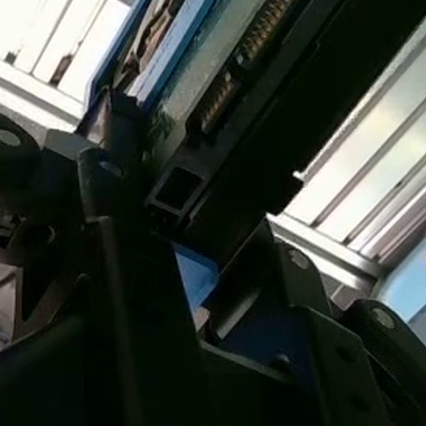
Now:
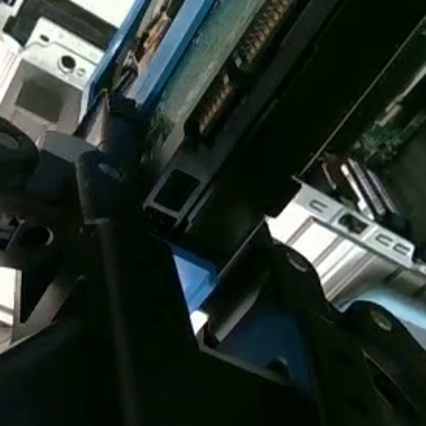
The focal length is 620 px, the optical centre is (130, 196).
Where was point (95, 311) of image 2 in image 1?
on the gripper
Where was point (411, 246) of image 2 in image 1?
out of view
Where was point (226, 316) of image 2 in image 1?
moved
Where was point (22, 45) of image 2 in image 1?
out of view
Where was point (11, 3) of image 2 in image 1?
out of view
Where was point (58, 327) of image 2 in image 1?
on the gripper
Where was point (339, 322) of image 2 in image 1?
on the gripper
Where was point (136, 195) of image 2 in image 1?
on the gripper
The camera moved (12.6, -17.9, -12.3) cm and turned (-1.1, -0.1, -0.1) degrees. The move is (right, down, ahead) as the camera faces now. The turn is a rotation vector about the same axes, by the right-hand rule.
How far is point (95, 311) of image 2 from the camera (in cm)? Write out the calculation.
Match in image 1: it moves with the camera, so can't triangulate
Depth by eye ~ 8.5 cm
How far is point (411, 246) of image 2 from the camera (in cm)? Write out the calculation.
Match in image 1: out of view, so can't triangulate
Depth by eye ~ 39.3 cm
